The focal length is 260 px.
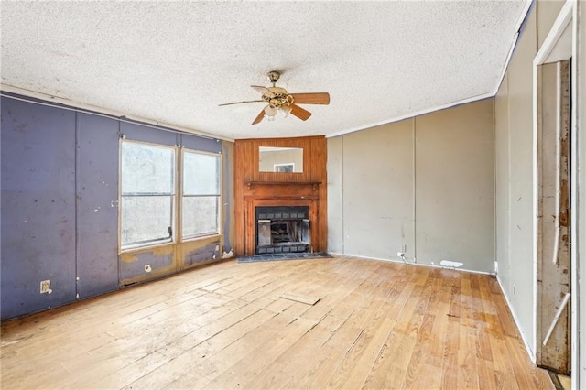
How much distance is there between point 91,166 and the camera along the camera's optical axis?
3264 mm

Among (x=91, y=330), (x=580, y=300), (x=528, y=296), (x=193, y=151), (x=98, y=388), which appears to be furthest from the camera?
(x=193, y=151)

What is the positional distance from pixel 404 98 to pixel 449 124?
3.50 ft

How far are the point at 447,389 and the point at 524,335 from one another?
1.05m

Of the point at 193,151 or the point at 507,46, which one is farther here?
the point at 193,151

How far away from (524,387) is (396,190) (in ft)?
10.4

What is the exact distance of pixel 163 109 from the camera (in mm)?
3467

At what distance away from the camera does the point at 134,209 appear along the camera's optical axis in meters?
3.77

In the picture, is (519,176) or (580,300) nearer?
(580,300)

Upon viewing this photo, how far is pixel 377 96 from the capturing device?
3.31 metres

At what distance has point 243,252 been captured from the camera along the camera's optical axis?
5.20 m

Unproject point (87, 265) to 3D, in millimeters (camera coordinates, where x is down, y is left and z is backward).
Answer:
(893, 2586, -3221)

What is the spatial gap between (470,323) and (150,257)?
13.4 feet

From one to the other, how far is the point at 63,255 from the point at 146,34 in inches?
108

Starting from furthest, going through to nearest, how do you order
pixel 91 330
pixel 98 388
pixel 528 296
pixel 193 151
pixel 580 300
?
pixel 193 151
pixel 91 330
pixel 528 296
pixel 98 388
pixel 580 300

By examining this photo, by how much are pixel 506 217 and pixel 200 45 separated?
11.2ft

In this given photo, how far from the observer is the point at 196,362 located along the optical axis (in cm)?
189

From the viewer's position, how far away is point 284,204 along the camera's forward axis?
17.2 feet

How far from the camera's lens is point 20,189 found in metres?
2.72

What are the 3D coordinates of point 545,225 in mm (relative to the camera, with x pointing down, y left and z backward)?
(205, -1684, -1709)

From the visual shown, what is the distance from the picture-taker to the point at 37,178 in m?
2.84

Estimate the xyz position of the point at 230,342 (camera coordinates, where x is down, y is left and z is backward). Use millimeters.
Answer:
(1235, 524, -2139)

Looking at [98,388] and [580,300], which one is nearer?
[580,300]
